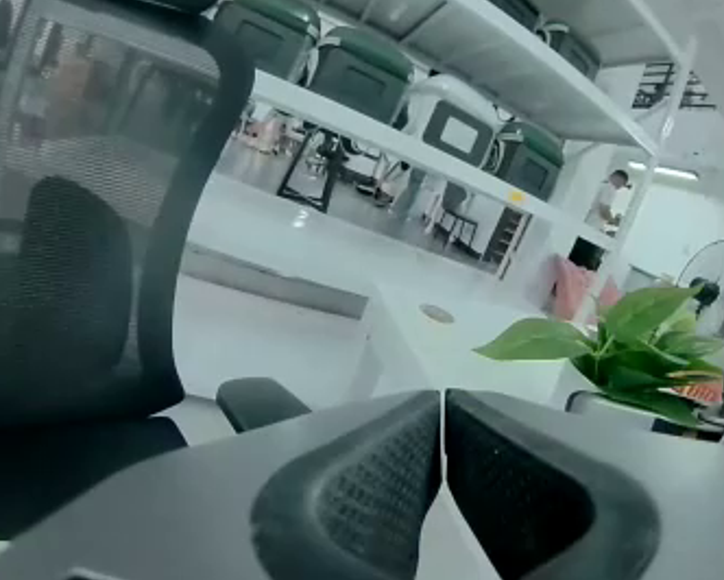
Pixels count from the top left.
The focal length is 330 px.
Operator: pixel [164, 378] further from lens than pixel [280, 343]
True or false?
Robot: false
Operator: Does pixel [408, 7] lie beyond 400 mm of the camera? True or false?
Robot: true
Operator: Which is farther from the spot the photo was taken from, pixel [511, 142] or pixel [722, 46]?
Robot: pixel [722, 46]
Operator: Along the viewing direction, how far away is pixel [572, 22] (mm)? Digits only.
Robot: 927
